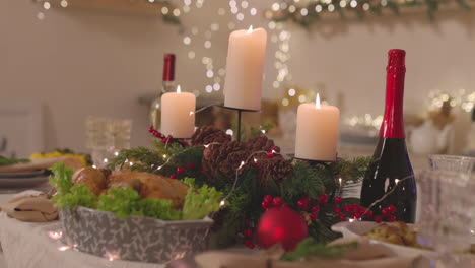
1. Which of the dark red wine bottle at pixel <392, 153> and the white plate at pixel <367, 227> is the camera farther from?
dark red wine bottle
